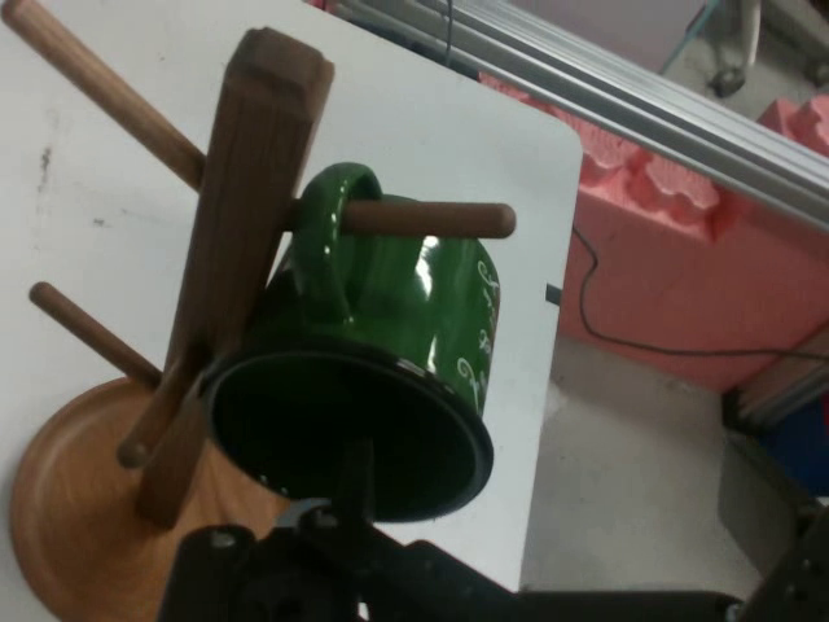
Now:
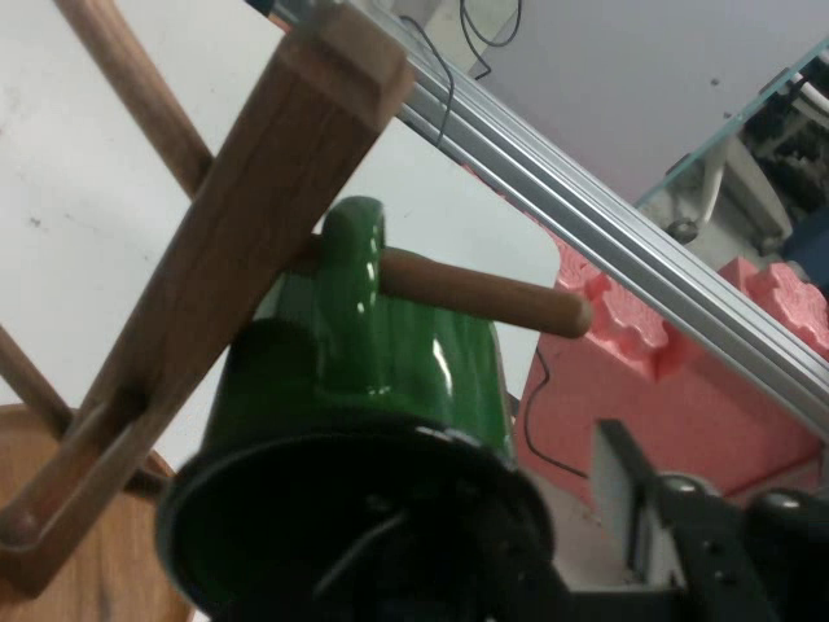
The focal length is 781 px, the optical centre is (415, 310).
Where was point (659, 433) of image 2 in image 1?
[727, 291]
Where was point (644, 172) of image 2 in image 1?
[664, 36]
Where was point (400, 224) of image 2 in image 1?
[421, 151]
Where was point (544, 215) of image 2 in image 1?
[568, 104]
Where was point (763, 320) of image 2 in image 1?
[809, 159]
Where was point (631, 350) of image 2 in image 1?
[683, 216]
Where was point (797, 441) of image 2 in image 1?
out of view
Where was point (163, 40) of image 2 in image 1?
[168, 28]
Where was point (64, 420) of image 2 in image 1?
[156, 381]
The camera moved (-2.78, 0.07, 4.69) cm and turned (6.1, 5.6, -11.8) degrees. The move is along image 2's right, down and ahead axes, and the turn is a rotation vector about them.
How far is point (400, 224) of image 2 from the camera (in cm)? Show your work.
Same point in image 1: (421, 151)
Lens distortion: small
Corrected for the turn = (421, 151) rotated by (-6.1, -5.6, 11.8) degrees = (369, 232)
Shift in x = 369 - 400 = -31 px
Pixels from centre = 369 - 415 = -46 px
Depth = (focal length × move right - pixels from centre × move ahead) / shift = (781 × (-2.78) - (-46) × 4.69) / (-31) = (-2171.18 - (-215.74)) / (-31) = -1955.44 / (-31) = 63.1 cm
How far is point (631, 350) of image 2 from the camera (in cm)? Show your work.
Same point in image 1: (683, 216)
Lens distortion: small
Corrected for the turn = (683, 216) rotated by (-6.1, -5.6, 11.8) degrees = (604, 348)
Shift in x = 604 - 631 = -27 px
Pixels from centre = 604 - 415 = 189 px
Depth = (focal length × move right - pixels from centre × move ahead) / shift = (781 × (-2.78) - 189 × 4.69) / (-27) = (-2171.18 - 886.41) / (-27) = -3057.59 / (-27) = 113.2 cm
